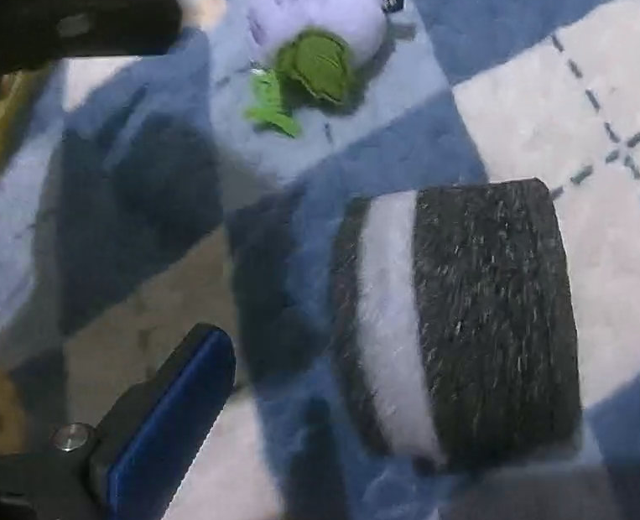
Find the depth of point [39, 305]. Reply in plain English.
It's roughly 22.9 cm from the lens.
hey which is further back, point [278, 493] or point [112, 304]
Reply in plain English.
Point [112, 304] is the farther one.
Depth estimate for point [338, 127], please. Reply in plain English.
20.5 cm or so.
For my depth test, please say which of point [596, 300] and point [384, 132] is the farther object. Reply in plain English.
Point [384, 132], by depth.
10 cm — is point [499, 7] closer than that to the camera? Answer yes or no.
No
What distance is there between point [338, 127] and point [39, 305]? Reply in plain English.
I get 16.7 cm.
